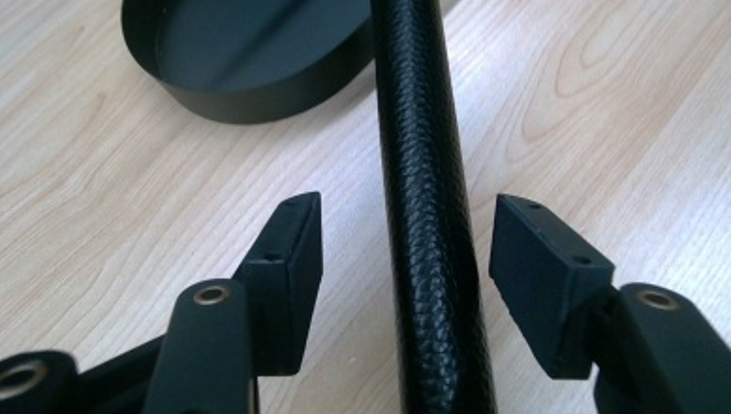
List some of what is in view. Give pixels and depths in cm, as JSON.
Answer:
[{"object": "black case", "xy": [429, 209], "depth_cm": 9.4}]

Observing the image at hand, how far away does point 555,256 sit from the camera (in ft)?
0.251

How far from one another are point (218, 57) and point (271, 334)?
0.703 feet

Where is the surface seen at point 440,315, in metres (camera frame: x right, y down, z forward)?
(0.016, 0.023, 0.086)

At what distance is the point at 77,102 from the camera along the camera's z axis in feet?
0.830

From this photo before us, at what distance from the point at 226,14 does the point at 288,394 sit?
0.226 metres

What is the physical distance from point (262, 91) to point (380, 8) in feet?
0.275

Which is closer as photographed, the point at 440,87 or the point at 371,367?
the point at 440,87

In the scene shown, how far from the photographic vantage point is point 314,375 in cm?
17.6

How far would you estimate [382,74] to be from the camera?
124 millimetres

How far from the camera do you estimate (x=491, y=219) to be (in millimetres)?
186

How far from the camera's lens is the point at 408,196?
0.316ft

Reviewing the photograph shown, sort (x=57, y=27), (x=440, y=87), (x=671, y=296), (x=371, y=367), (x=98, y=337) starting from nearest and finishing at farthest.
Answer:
1. (x=671, y=296)
2. (x=440, y=87)
3. (x=371, y=367)
4. (x=98, y=337)
5. (x=57, y=27)

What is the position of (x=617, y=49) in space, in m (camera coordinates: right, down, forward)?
(0.128, -0.080, 0.203)

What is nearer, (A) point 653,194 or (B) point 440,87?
(B) point 440,87

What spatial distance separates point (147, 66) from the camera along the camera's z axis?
22.2cm

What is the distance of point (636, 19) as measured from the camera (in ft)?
0.681

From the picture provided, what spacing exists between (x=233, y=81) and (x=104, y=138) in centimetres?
8.5
